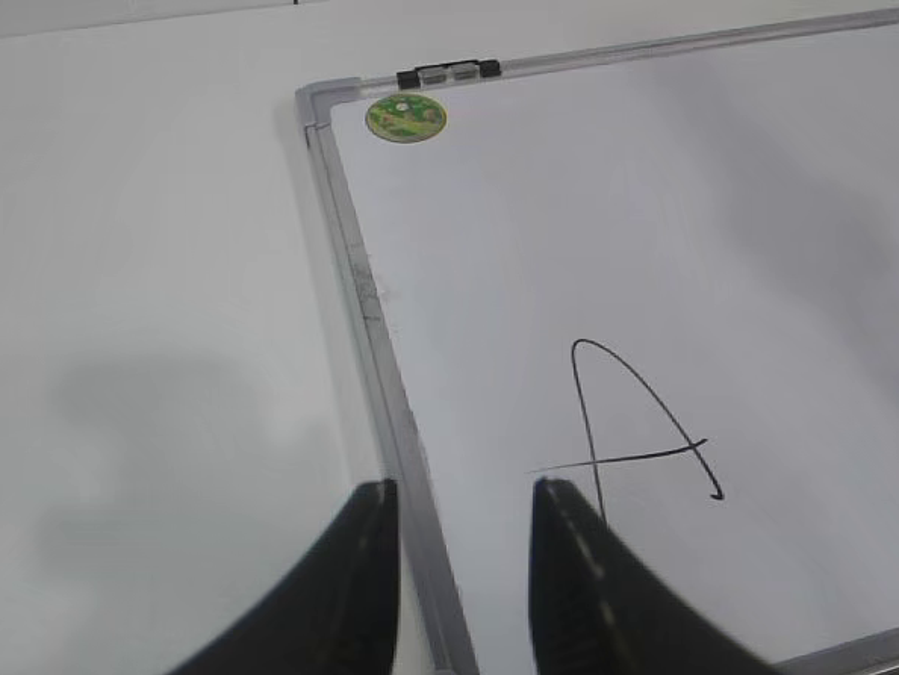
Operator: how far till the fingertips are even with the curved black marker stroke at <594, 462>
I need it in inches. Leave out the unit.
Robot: 8.1
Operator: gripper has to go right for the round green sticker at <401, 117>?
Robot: no
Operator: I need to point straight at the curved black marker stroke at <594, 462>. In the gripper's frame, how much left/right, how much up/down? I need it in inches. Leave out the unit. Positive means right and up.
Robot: [2.5, -4.2]
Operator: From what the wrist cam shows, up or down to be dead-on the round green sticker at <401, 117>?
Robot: up
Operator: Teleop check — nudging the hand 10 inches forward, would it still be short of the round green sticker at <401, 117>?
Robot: yes
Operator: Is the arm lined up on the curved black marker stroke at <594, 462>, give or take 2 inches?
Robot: no
